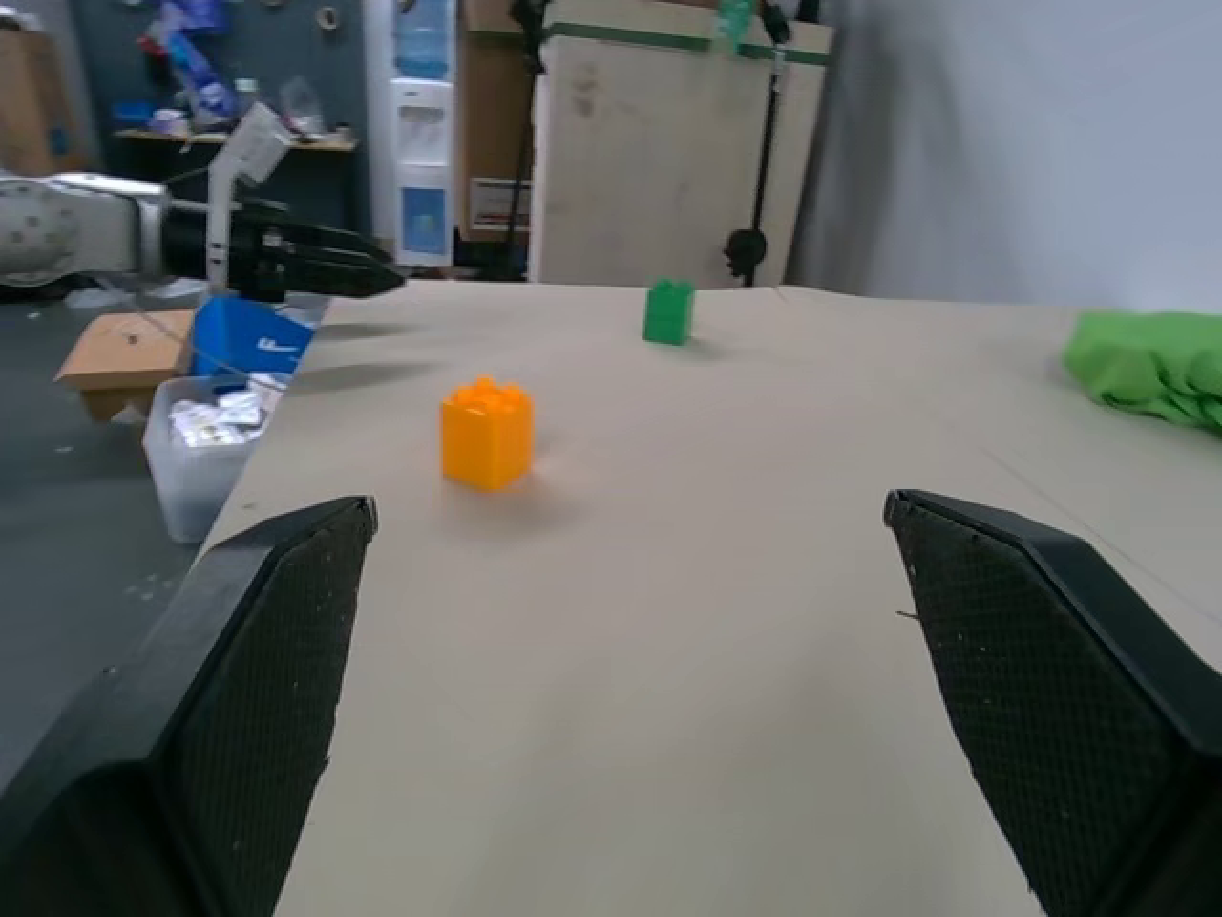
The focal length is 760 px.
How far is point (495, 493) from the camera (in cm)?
35.0
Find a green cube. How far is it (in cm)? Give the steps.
Location: (669, 310)
Endpoints: (664, 343), (673, 281)
Apparent span = √((673 − 664)² + (343 − 281)²) = 63 px
True span ≈ 4.8 cm
Distance from the camera = focal length × true span ÷ apparent span = 760 × 4.8 ÷ 63 = 57.9 cm
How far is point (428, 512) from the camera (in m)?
0.332
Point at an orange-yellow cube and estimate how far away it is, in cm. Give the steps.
Location: (485, 415)
Endpoints: (486, 377), (486, 490)
Apparent span = 490 − 377 = 113 px
True span ≈ 5.3 cm
Distance from the camera = focal length × true span ÷ apparent span = 760 × 5.3 ÷ 113 = 35.6 cm
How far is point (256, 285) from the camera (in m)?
0.477
